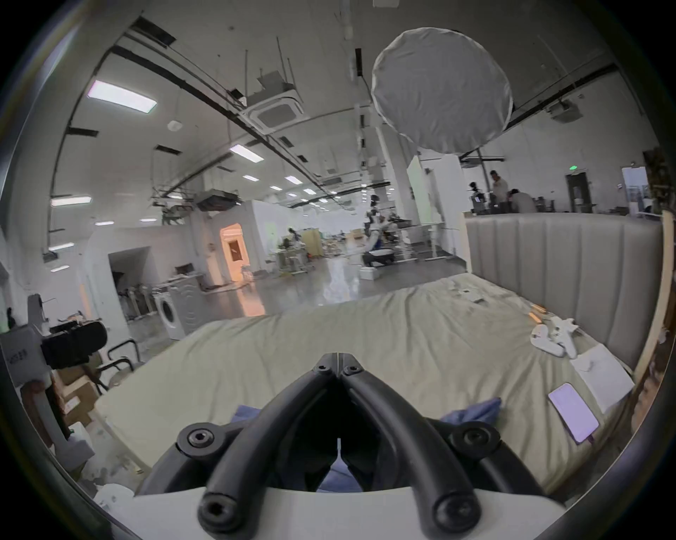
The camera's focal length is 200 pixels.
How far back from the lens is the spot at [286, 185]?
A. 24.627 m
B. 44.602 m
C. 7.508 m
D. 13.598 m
C. 7.508 m
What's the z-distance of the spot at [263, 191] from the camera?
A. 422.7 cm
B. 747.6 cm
B. 747.6 cm
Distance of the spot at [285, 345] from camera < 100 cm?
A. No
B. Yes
B. Yes
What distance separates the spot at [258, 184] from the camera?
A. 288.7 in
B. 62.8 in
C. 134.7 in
A. 288.7 in
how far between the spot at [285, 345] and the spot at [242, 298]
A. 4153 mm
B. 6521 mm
A. 4153 mm
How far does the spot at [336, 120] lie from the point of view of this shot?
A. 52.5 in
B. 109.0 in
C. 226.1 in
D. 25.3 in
C. 226.1 in
